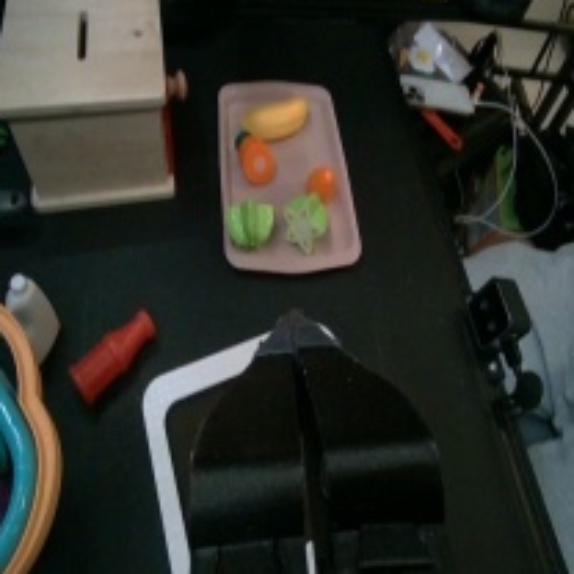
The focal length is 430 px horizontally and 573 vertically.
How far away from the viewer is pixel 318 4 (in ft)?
2.152

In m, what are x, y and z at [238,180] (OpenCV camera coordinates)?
(-0.057, -0.094, 0.502)

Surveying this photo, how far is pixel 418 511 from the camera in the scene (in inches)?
2.84

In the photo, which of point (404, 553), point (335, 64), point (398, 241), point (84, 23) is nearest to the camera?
point (404, 553)

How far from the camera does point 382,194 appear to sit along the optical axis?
525mm

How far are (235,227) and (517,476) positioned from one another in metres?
0.319

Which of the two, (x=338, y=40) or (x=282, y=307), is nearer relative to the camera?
(x=282, y=307)

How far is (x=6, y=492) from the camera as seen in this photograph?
0.304m

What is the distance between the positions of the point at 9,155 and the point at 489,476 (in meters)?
0.563

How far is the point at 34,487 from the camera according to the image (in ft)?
0.750

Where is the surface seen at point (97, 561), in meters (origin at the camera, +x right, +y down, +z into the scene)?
(-0.146, 0.159, 0.329)

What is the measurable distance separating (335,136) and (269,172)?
0.099 m

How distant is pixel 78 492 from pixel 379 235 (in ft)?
1.175

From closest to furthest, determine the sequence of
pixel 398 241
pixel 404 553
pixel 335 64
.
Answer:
pixel 404 553
pixel 398 241
pixel 335 64

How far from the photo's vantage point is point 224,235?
1.496ft

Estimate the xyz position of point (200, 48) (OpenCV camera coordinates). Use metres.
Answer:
(-0.123, -0.254, 0.596)

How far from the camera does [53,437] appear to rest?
244mm

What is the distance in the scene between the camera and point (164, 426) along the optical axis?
34.6 centimetres

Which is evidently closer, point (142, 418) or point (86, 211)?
point (142, 418)

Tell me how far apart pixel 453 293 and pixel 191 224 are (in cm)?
29.4

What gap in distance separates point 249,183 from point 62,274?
0.215m

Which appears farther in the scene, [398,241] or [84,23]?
[398,241]

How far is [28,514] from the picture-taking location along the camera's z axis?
22.3cm
